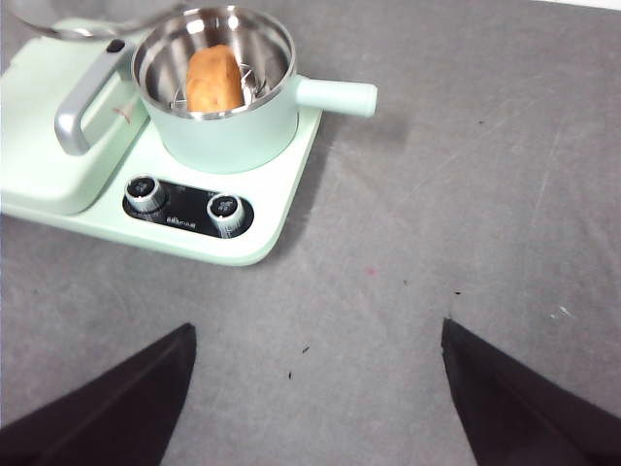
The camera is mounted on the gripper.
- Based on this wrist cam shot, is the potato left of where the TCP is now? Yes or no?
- yes
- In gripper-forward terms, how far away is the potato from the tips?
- 334 mm
